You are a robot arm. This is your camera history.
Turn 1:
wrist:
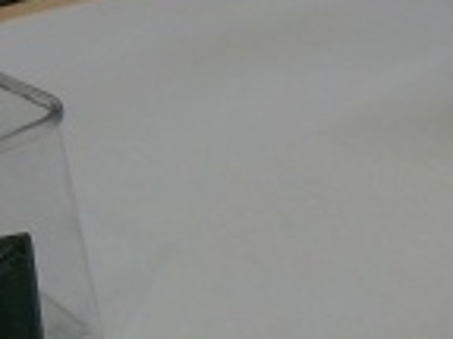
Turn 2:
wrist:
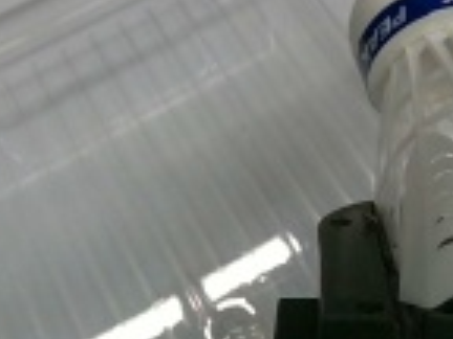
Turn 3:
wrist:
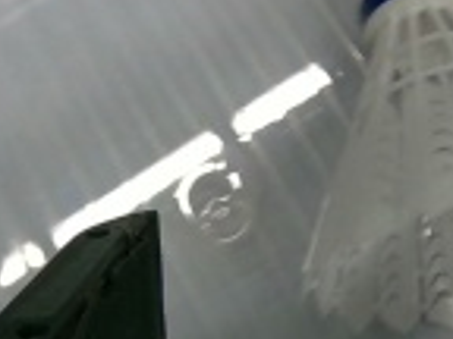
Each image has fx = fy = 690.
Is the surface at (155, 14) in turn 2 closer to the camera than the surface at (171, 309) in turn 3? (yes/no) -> no
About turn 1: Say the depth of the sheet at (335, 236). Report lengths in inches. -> 9.7
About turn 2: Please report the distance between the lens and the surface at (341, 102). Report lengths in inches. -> 8.3
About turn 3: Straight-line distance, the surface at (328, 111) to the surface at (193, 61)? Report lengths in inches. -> 1.4
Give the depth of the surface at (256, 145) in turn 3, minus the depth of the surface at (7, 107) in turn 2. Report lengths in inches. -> -2.4
